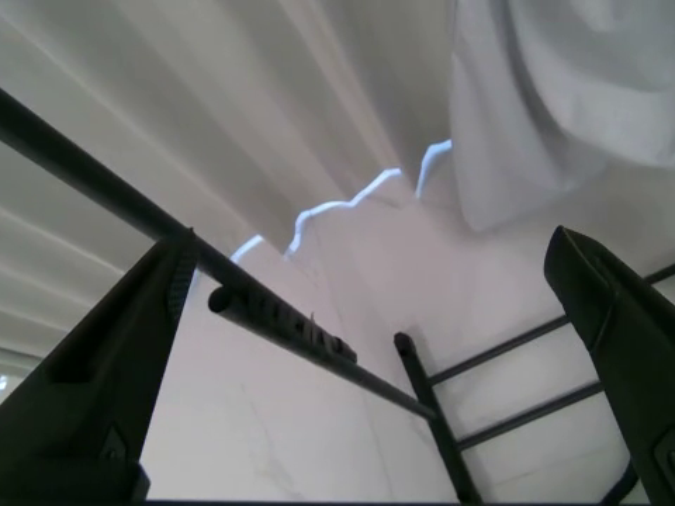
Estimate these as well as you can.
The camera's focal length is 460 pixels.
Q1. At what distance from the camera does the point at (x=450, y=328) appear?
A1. That's 1.063 metres.

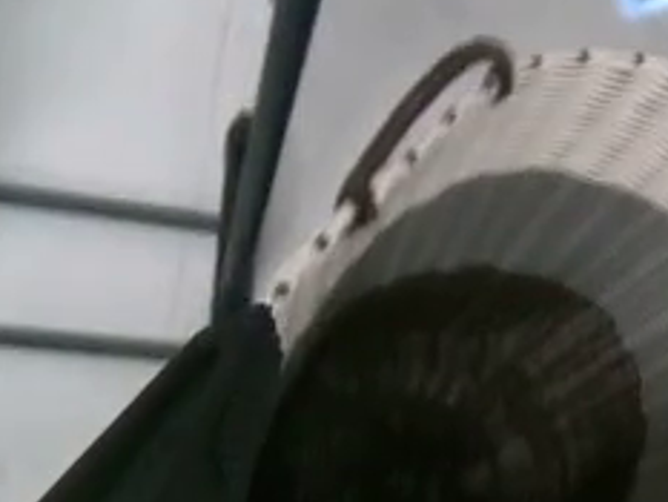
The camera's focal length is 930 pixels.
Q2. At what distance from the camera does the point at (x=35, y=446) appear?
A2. That's 0.906 metres.

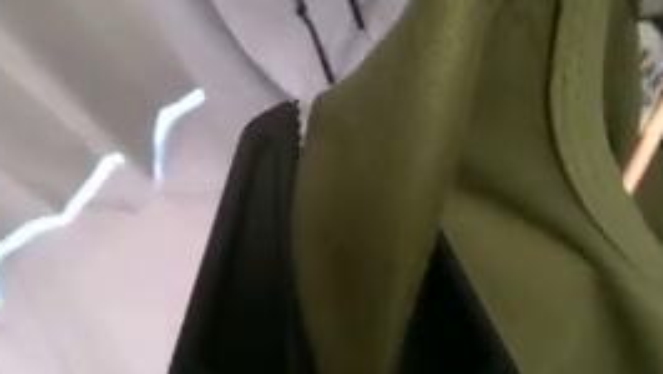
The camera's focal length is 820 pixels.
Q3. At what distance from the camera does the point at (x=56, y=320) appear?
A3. That's 1.408 metres.

